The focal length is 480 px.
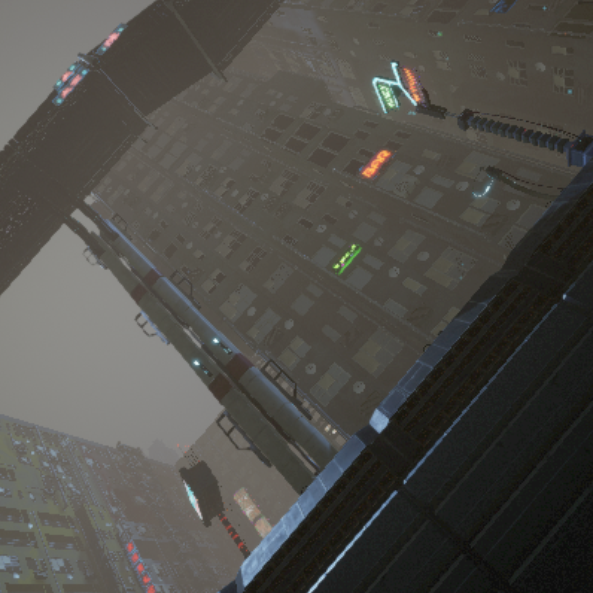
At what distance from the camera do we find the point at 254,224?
32.2 meters

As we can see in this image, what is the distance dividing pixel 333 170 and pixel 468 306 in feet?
64.8

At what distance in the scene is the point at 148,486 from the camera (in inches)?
2627

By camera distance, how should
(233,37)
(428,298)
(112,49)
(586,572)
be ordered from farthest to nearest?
(233,37) → (112,49) → (428,298) → (586,572)

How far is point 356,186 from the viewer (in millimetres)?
30879

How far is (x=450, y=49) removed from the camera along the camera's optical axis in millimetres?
34889

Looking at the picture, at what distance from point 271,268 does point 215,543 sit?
58620 millimetres

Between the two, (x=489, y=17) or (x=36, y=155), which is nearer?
(x=36, y=155)

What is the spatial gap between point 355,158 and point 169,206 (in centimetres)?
1813

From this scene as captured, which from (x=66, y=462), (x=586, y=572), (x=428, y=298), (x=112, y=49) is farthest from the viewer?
(x=66, y=462)

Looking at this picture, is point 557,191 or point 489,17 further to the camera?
point 489,17

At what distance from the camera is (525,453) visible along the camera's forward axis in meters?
10.8

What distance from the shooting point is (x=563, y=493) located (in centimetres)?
1019

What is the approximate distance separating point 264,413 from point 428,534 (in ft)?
32.7

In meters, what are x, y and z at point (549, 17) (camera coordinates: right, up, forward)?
(14.68, 16.35, 29.65)

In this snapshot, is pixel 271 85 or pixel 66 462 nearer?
pixel 271 85

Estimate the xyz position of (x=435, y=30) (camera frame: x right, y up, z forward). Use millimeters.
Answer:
(9490, 18348, 34336)

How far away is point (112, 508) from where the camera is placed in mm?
60128

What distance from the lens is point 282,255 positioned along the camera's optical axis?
1286 inches

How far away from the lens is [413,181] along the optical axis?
28208 mm

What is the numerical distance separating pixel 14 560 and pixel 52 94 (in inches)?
1593

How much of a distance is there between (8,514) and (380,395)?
147 feet

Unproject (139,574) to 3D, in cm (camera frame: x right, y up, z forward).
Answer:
(-1694, -2981, 4915)
